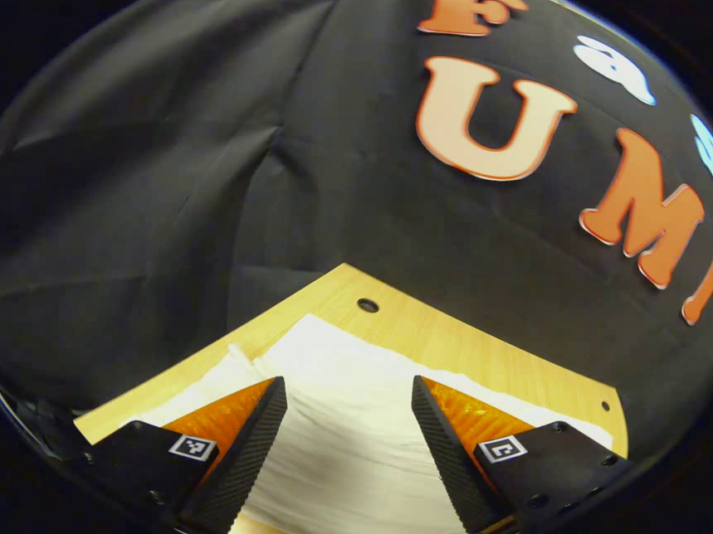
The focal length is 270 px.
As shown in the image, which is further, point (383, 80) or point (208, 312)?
point (208, 312)

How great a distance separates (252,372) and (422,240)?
489mm

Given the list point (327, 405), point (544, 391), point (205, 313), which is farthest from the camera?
point (205, 313)

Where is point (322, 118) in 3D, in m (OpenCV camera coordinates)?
(-0.080, -0.409, 0.545)

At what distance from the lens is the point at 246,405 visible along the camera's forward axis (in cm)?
10.8

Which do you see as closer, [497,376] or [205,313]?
[497,376]

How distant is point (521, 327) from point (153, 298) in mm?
971

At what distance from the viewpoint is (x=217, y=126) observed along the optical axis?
0.456m

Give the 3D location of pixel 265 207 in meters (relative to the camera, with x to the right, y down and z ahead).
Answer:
(-0.241, -0.179, 0.658)

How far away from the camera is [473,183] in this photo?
0.514 metres

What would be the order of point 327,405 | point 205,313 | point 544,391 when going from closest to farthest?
point 327,405 → point 544,391 → point 205,313

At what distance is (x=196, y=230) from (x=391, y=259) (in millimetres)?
505

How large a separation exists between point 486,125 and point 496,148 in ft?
0.198

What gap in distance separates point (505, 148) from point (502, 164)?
4.3 centimetres

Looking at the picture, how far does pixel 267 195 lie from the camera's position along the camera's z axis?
25.40 inches

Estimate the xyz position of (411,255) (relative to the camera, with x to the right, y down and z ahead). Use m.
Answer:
(0.137, -0.032, 0.650)

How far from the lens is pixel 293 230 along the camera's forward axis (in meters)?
0.703

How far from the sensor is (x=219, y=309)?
2.441 feet

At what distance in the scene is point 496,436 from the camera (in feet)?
0.244

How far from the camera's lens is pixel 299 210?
67.8cm

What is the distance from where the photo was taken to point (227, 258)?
0.679m

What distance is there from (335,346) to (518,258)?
0.451 meters

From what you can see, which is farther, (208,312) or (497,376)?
(208,312)
